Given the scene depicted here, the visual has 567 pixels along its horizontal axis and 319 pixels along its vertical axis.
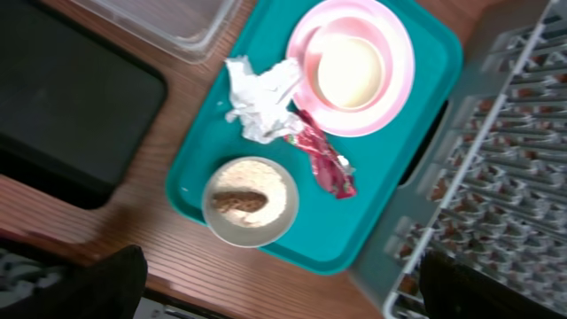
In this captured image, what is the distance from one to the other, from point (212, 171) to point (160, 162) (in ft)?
0.222

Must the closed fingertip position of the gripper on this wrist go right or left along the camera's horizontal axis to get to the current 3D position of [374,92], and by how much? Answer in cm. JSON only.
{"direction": "right", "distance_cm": 10.3}

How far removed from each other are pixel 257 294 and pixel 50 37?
433 millimetres

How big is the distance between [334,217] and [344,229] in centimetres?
2.7

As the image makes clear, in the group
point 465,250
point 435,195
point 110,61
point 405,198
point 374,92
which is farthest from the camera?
point 465,250

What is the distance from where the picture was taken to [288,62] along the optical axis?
1.174ft

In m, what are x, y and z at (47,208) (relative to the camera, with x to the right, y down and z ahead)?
(-0.300, 0.061, 0.361)

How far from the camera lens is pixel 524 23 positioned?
0.366m

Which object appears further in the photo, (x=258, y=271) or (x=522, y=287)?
(x=522, y=287)

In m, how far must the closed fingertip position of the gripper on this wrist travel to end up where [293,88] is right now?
0.287

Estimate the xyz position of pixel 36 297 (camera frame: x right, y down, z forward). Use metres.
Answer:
(-0.053, 0.029, 0.061)

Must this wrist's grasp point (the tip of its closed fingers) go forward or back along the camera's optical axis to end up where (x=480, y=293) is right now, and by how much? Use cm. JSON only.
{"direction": "back", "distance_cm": 2.8}

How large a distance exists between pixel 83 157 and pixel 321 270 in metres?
0.362

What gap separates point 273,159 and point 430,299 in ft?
1.077

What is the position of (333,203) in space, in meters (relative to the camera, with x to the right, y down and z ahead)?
(0.075, 0.066, 0.439)

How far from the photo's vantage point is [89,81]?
0.346 meters

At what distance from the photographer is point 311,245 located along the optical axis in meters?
0.443

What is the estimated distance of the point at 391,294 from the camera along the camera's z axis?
1.217ft

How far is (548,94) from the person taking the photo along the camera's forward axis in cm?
46.2

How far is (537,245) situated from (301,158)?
1.496 feet

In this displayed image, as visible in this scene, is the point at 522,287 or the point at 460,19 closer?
the point at 460,19

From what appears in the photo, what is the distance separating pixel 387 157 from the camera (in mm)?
446

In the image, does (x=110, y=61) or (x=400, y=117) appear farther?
(x=400, y=117)

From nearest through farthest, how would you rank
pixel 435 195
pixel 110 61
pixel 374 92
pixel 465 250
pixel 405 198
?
pixel 374 92
pixel 110 61
pixel 435 195
pixel 405 198
pixel 465 250

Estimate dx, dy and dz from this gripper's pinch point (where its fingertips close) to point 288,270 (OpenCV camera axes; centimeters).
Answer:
(0.7, 13.8, 35.1)

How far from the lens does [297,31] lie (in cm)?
36.8

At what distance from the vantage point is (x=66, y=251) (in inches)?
14.70
